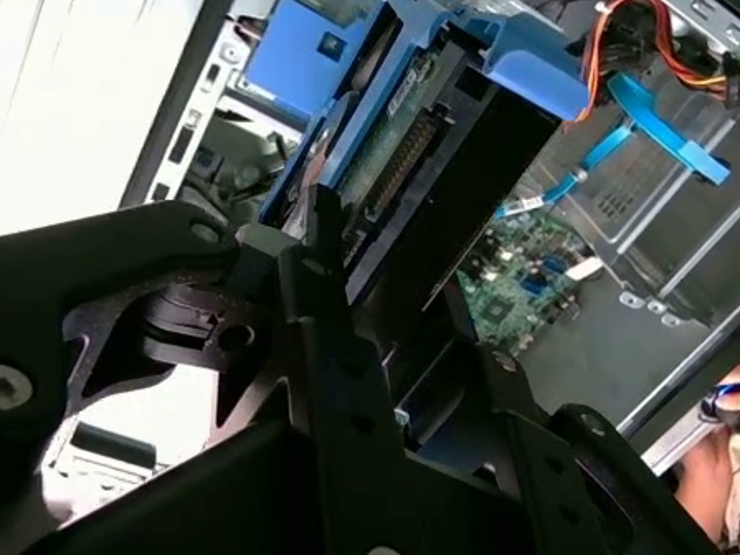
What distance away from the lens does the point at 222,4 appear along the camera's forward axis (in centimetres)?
26.1

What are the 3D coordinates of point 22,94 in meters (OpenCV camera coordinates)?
(-0.234, -0.123, 0.429)

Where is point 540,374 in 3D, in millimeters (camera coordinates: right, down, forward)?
(141, 81, 548)

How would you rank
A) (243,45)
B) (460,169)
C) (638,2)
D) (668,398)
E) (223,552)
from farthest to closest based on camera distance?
1. (668,398)
2. (638,2)
3. (243,45)
4. (460,169)
5. (223,552)

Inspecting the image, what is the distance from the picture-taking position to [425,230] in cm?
13.6

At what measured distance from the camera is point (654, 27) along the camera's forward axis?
38.6 centimetres

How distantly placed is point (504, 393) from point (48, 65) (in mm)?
418

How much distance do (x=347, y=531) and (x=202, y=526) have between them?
0.051ft

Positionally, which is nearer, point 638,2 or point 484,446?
point 484,446

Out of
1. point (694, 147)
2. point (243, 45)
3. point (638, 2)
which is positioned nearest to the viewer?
point (243, 45)

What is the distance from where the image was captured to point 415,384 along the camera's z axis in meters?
0.13

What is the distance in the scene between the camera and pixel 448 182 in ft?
0.43

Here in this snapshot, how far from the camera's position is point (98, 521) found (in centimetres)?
6.4

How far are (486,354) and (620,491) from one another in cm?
3.3

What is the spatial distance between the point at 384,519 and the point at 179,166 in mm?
253

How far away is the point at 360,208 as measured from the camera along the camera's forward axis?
145 millimetres

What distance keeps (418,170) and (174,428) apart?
31.0 cm

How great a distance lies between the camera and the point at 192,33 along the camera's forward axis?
0.26m

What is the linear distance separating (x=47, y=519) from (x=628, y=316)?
0.47m

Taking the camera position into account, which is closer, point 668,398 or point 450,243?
point 450,243

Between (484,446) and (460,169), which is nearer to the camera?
(484,446)

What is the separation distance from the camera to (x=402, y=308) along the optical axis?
14.1 cm

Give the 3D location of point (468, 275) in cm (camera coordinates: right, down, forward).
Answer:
(7.6, -0.2, 51.7)
